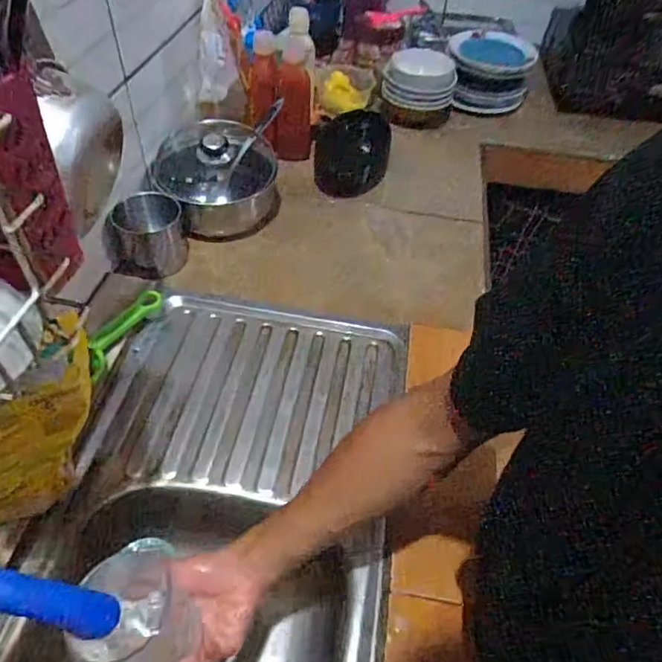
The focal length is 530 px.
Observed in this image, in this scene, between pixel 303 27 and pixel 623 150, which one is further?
pixel 623 150

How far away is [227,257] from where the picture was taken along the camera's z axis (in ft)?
2.989

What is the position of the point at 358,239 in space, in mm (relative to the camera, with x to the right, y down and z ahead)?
(52, -170, 983)

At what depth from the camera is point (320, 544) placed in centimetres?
48.0

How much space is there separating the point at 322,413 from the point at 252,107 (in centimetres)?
67.3

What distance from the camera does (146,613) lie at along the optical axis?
476 mm

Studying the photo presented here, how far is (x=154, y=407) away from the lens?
2.400ft

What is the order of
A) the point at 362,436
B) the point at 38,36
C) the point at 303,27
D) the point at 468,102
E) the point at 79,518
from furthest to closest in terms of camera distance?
the point at 468,102
the point at 303,27
the point at 79,518
the point at 38,36
the point at 362,436

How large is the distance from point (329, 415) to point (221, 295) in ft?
0.934

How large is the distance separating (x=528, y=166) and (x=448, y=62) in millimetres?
308

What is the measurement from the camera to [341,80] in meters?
1.273

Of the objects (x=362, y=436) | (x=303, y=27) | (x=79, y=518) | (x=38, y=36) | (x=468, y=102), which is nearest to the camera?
(x=362, y=436)

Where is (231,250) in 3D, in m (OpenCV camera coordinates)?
(-0.173, -0.141, 0.925)

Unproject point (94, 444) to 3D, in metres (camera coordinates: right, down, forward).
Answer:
(-0.296, 0.142, 0.663)

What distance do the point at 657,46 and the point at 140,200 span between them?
1.316 meters

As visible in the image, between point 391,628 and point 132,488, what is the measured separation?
0.339m

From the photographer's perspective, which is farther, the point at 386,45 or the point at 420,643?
the point at 386,45

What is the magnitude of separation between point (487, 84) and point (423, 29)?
0.536 meters

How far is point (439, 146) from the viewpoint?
124.5 centimetres

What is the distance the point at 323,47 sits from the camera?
1.552m

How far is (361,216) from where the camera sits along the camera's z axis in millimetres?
1017

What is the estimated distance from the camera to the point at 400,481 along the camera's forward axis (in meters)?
0.437

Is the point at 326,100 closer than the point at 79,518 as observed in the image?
No
